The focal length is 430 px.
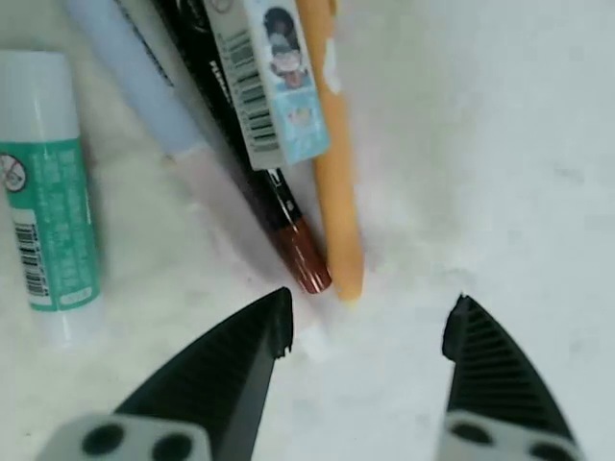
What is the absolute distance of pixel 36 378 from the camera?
5.98 inches

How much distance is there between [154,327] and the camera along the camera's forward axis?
148 mm

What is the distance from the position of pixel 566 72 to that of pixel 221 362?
0.127m

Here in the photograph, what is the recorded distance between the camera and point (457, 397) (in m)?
0.088

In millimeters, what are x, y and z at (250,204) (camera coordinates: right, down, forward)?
(-21, -8, 136)

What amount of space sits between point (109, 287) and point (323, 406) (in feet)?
0.289

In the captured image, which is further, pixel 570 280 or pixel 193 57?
pixel 570 280

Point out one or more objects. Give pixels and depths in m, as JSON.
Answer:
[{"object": "glue stick", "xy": [48, 222], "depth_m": 0.118}, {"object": "dark pen", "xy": [282, 206], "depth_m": 0.133}, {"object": "orange pen", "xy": [335, 145], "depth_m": 0.127}]

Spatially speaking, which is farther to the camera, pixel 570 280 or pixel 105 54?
pixel 570 280

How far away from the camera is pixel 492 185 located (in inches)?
5.49

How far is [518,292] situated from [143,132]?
0.134m

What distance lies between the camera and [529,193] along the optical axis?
14.1 centimetres

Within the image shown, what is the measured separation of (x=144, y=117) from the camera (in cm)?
12.4

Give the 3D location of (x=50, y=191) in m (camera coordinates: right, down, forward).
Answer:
(-0.071, -0.010, 0.116)

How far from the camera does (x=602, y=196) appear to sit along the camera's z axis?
143 mm

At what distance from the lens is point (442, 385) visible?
0.543 ft

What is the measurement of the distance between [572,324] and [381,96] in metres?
0.110
